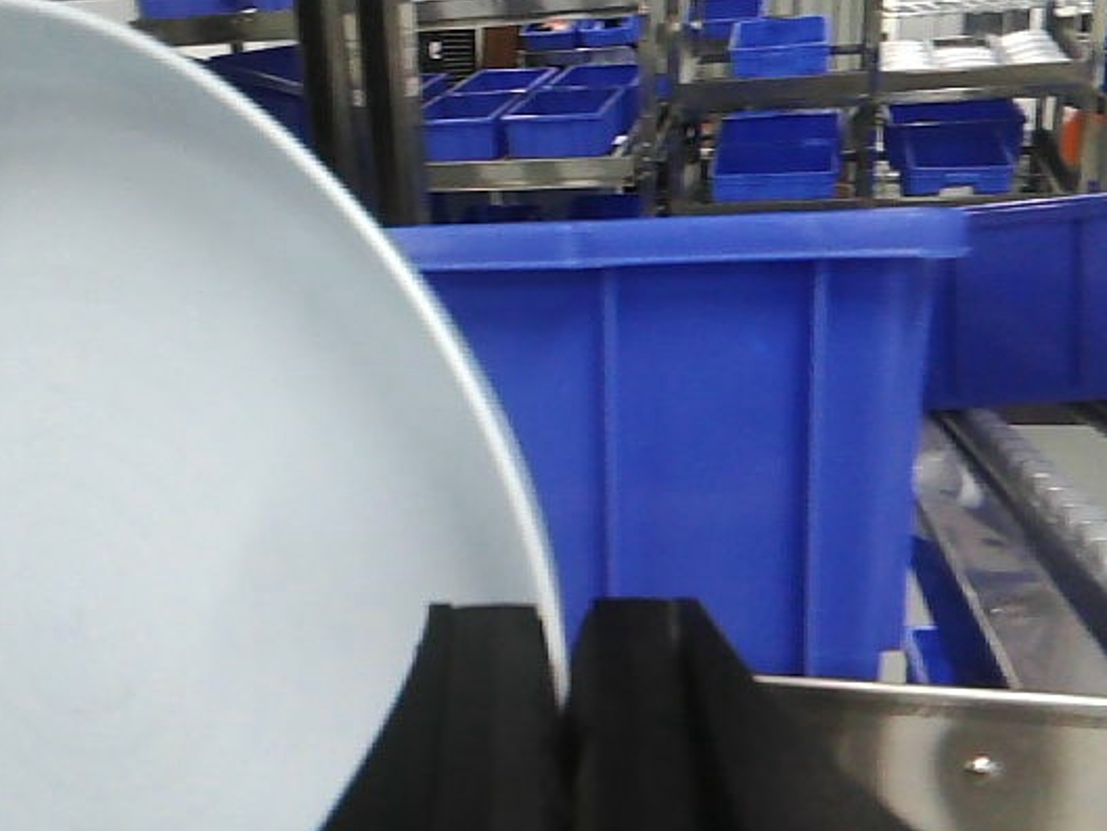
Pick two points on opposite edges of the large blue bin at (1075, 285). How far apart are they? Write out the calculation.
Real size ~ 17.6 cm
Edges: (1071, 196), (1082, 399)
Size in pixels = sqrt((1082 - 1071)**2 + (399 - 196)**2) = 203 px
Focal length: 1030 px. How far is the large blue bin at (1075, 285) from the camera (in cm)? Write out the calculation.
Depth = focal length * real size / size in pixels = 1030 * 17.6 / 203 = 89.3 cm
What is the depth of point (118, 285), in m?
0.143
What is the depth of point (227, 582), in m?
0.148
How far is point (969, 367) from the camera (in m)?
0.920
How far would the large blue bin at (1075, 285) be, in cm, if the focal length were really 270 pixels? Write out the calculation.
Depth = focal length * real size / size in pixels = 270 * 17.6 / 203 = 23.4 cm
